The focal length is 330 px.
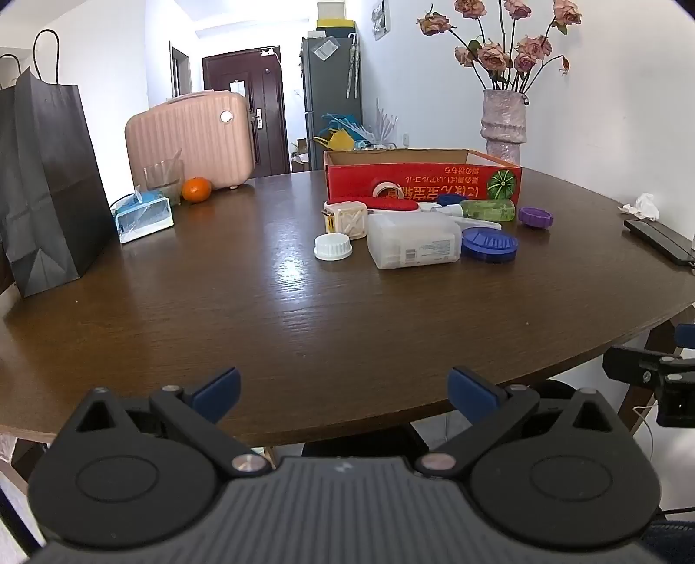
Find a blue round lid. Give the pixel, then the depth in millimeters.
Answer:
(490, 244), 317 millimeters

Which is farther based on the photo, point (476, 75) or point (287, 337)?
point (476, 75)

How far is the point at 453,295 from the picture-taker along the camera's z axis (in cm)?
26.6

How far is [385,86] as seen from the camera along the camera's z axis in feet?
7.155

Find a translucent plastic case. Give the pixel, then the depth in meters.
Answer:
(413, 240), 0.297 meters

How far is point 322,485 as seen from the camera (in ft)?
0.171

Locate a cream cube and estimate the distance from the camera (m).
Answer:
(345,221), 0.365 m

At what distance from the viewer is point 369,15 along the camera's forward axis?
2017mm

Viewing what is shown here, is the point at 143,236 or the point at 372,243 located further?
the point at 143,236

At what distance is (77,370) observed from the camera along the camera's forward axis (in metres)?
0.195

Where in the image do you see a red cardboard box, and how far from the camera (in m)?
[424,179], 0.466 m

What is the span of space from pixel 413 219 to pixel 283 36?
16.095ft

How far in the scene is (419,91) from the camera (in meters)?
1.661

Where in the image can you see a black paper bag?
(44, 173)

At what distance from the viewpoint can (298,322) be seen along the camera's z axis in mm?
245

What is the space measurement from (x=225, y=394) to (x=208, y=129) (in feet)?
2.270

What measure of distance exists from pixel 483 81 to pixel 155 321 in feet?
4.791

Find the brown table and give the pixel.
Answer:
(282, 313)

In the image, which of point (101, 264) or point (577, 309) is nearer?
point (577, 309)

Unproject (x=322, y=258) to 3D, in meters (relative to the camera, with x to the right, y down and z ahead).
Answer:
(-0.023, -0.032, 0.338)

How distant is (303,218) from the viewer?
465 millimetres

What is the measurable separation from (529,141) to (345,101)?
2487mm

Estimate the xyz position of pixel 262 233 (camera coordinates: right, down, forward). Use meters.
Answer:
(-0.110, -0.075, 0.421)
